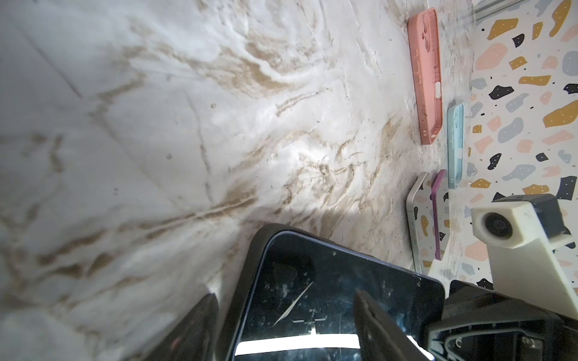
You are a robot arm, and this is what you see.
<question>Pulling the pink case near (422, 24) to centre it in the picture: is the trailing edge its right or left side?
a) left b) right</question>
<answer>b) right</answer>
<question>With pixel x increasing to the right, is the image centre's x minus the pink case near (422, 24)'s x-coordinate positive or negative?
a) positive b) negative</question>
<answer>b) negative</answer>
